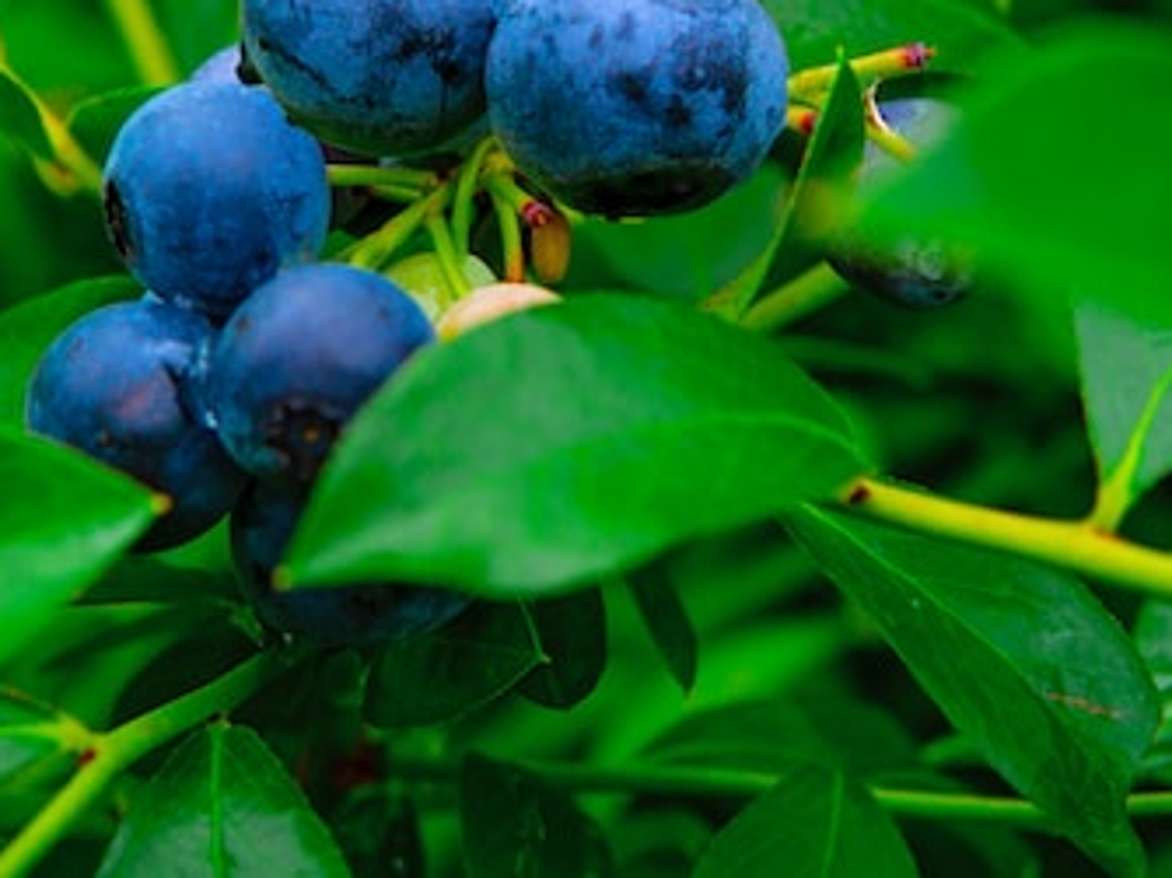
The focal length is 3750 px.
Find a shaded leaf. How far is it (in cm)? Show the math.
Pixel: (568, 449)
Endpoints: (302, 519), (827, 400)
Apparent size = sqrt((827 - 302)^2 + (519 - 400)^2) = 538 px
Real size ≈ 2.7 cm
Depth = focal length * real size / apparent size = 3750 * 2.7 / 538 = 18.8 cm
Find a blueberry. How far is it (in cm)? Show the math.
Pixel: (638, 85)
Endpoints: (488, 85), (781, 85)
Apparent size = 781 - 488 = 293 px
Real size ≈ 1.7 cm
Depth = focal length * real size / apparent size = 3750 * 1.7 / 293 = 21.8 cm
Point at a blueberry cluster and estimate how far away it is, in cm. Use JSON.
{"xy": [428, 117], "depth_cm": 21.9}
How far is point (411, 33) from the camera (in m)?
0.216
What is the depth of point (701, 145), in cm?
21.3
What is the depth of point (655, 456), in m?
0.192
